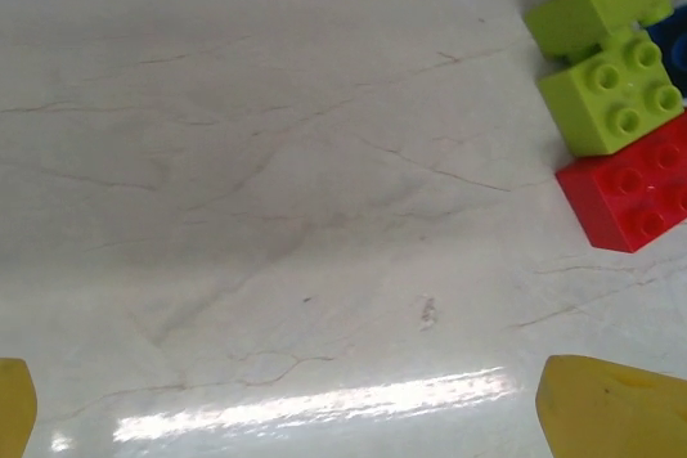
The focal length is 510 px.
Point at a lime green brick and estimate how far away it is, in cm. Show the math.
Position in the image: (615, 95)
Edges: (590, 58), (636, 138)
Size in the image = √((636 − 590)² + (138 − 58)²) = 92 px
Physical size ≈ 3.0 cm
Depth = focal length × physical size / size in the image = 510 × 3.0 / 92 = 16.6 cm
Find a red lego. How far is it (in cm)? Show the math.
Position in the image: (629, 194)
Edges: (629, 145), (668, 230)
Size in the image = √((668 − 629)² + (230 − 145)²) = 94 px
Physical size ≈ 3.1 cm
Depth = focal length × physical size / size in the image = 510 × 3.1 / 94 = 16.8 cm
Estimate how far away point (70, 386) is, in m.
0.165
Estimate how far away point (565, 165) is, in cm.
18.5
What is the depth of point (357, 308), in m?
0.176
